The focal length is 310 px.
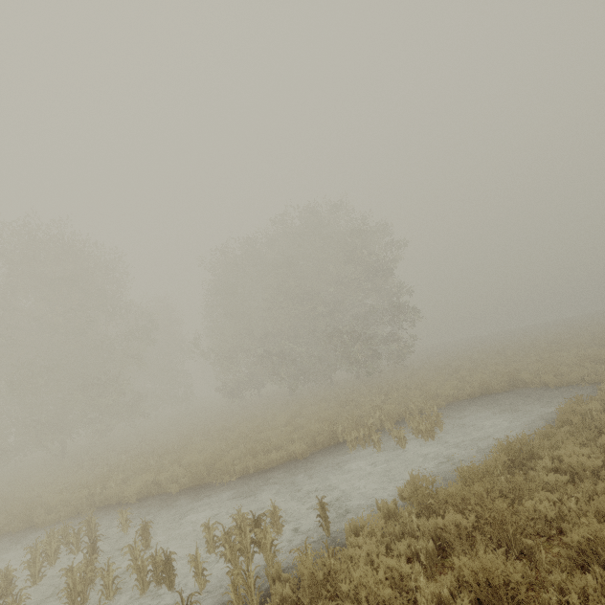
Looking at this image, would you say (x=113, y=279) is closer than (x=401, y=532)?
No

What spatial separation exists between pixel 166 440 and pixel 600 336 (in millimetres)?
30867

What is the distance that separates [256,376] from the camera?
3154cm

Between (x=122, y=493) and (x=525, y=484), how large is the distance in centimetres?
1298

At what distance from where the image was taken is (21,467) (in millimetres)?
24063

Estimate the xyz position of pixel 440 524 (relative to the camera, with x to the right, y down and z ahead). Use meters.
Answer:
(2.29, 3.67, 5.07)

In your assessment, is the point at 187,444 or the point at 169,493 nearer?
the point at 169,493

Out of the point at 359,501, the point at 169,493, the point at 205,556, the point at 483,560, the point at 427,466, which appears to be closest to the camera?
the point at 483,560

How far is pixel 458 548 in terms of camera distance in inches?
186

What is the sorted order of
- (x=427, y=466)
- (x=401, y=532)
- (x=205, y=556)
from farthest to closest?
(x=427, y=466) → (x=205, y=556) → (x=401, y=532)

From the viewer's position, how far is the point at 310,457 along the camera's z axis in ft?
38.5

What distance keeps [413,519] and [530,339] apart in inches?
1215

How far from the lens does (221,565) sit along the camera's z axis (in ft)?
21.3

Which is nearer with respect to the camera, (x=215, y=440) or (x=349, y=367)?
(x=215, y=440)

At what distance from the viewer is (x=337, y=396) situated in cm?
2161

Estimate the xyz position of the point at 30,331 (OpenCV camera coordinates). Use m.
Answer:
(-22.81, 2.45, 25.58)

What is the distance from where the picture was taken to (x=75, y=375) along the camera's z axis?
911 inches

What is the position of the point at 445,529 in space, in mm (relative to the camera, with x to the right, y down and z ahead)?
(2410, 3828, 5151)

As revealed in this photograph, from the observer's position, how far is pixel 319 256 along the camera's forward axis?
2733 cm

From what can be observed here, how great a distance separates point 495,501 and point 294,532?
14.3 ft

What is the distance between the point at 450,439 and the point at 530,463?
3598 mm

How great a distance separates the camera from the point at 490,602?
379cm

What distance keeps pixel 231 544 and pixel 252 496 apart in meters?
3.92
